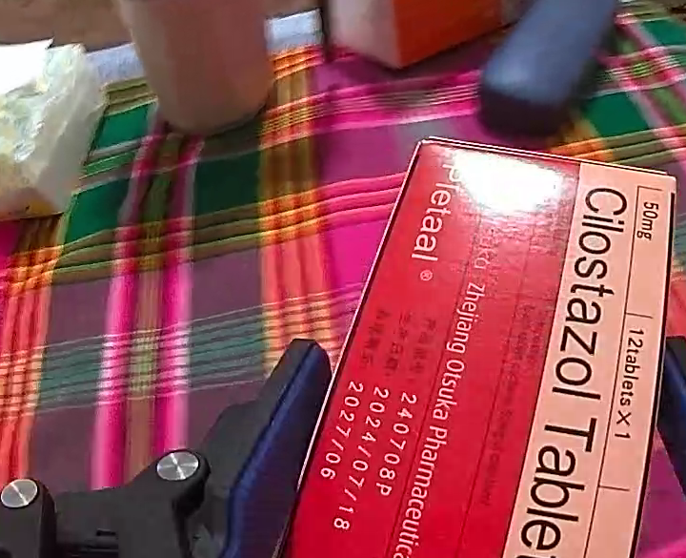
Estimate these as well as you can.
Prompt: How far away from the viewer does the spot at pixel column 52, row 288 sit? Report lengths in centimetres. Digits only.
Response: 25.9

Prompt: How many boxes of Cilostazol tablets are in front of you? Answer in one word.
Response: One

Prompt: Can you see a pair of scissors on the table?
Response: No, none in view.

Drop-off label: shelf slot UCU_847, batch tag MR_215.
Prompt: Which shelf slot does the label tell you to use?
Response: UCU_847

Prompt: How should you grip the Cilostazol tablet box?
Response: Gently by its sides, without crushing it.

